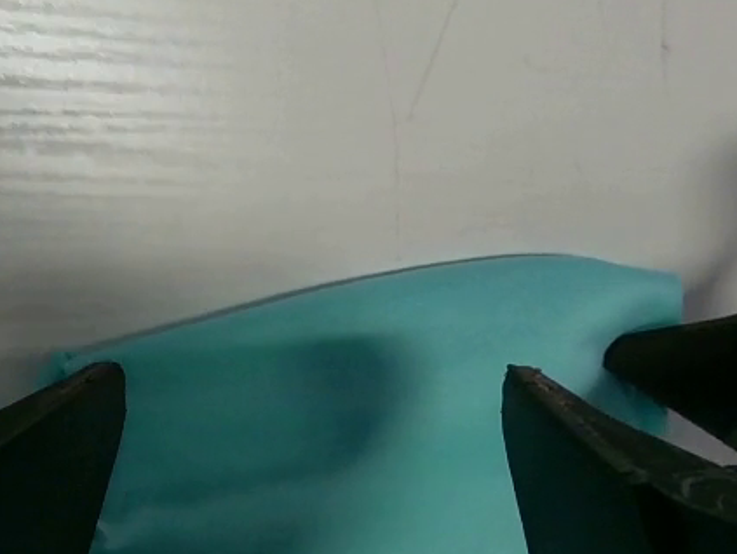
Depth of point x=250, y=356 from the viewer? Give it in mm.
The camera sees point x=250, y=356 at a depth of 165 millimeters.
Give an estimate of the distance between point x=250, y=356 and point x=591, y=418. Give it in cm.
The 3D distance between point x=250, y=356 and point x=591, y=418 comes to 8.5 centimeters.
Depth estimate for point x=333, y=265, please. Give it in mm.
The camera sees point x=333, y=265 at a depth of 185 millimeters.
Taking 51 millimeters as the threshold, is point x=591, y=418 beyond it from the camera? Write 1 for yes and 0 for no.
1
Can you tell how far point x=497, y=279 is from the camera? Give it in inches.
The distance between the lens and point x=497, y=279 is 8.6 inches.
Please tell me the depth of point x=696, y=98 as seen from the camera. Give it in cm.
In camera coordinates, point x=696, y=98 has a depth of 26.8 centimeters.
